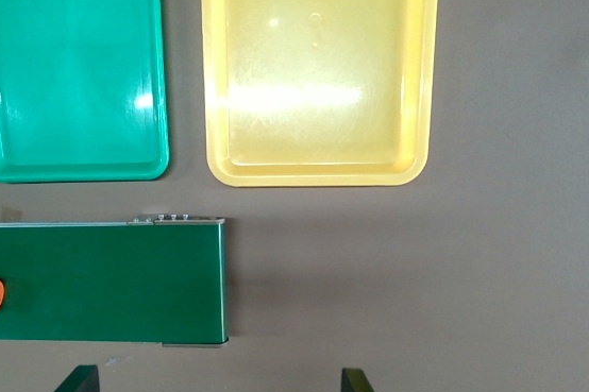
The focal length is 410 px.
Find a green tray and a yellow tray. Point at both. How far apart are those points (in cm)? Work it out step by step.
Green tray: at (63, 51), depth ≈ 51.6 cm
Yellow tray: at (318, 57), depth ≈ 49.6 cm
Gap in the image plane ≈ 32.0 cm
Depth gap = 51.6 − 49.6 = 2.0 cm
Total distance = √(gap in the image plane² + depth gap²) = √(32.0² + 2.0²) = 32.1 cm
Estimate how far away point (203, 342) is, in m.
0.509
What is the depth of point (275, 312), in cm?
56.5
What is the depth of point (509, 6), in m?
0.470
